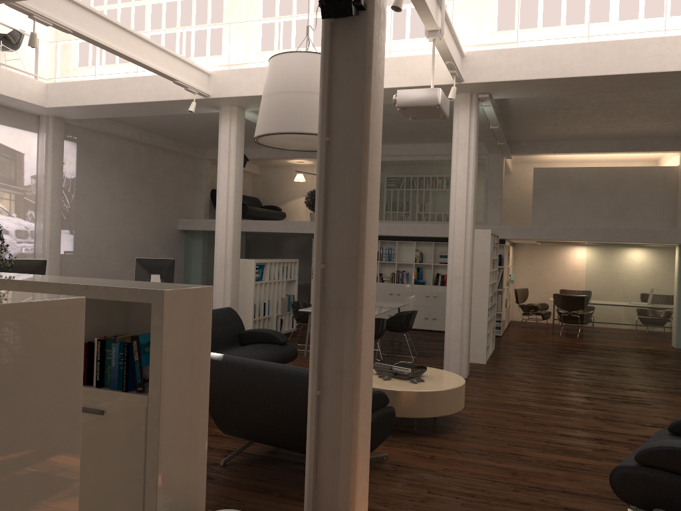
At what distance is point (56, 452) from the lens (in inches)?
109

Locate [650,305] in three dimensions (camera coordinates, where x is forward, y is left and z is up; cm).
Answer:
(1464, -768, -125)

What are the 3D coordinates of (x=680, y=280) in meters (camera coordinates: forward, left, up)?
(14.42, -8.32, -0.61)

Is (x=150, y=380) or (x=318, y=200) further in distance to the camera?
(x=318, y=200)

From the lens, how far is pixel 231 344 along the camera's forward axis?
963 cm

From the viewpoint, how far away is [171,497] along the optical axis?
364cm

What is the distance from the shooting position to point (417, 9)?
22.6 ft

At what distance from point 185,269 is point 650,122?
45.2 ft

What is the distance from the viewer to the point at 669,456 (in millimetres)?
4463

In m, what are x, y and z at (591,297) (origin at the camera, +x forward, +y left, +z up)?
(15.08, -6.42, -1.08)

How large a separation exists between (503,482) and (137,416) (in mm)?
3748

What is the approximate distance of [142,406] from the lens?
3538 millimetres

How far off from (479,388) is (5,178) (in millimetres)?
10749

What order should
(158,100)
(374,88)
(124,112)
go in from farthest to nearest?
(124,112)
(158,100)
(374,88)

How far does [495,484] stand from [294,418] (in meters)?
2.07

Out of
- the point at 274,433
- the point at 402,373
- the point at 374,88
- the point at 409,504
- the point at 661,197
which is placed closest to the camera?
the point at 374,88

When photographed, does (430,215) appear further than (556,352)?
Yes

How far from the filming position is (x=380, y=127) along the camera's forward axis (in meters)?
4.62

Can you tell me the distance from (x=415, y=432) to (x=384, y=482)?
1685mm

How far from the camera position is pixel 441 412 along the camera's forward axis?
702 cm

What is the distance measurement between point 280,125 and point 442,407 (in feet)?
13.2

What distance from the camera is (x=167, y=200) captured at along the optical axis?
18.2m

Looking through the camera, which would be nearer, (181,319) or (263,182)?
(181,319)
